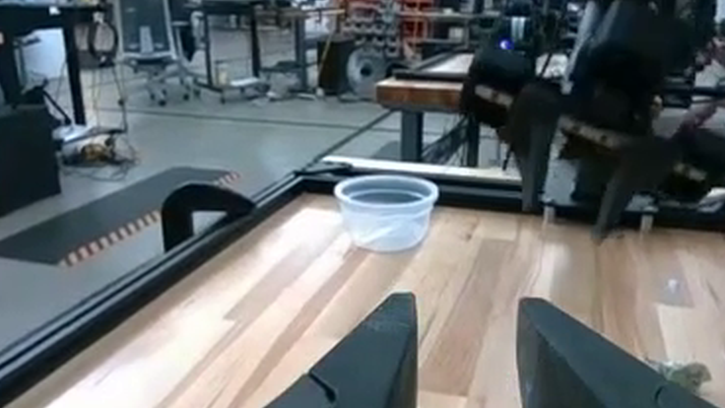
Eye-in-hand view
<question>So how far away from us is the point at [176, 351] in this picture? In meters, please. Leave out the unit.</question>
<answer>0.47</answer>
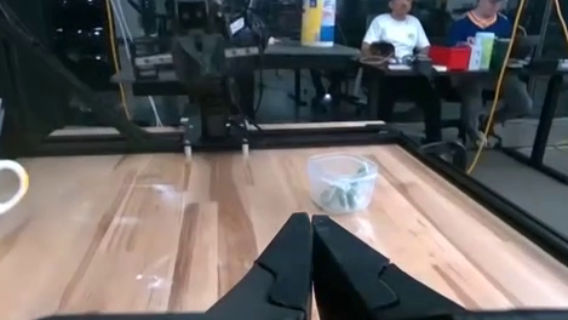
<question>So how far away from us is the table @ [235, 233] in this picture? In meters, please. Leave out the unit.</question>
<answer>0.47</answer>
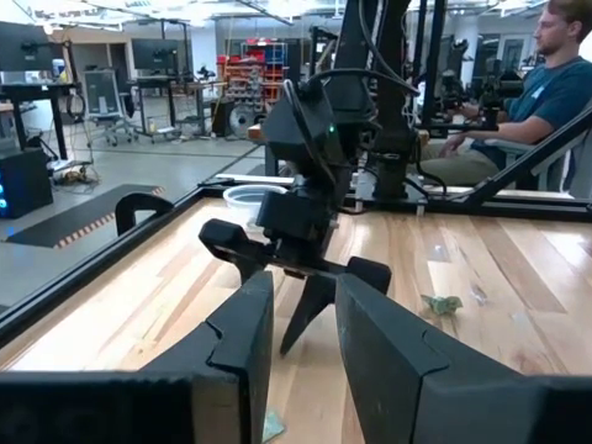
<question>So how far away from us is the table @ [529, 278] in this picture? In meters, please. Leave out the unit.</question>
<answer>0.51</answer>
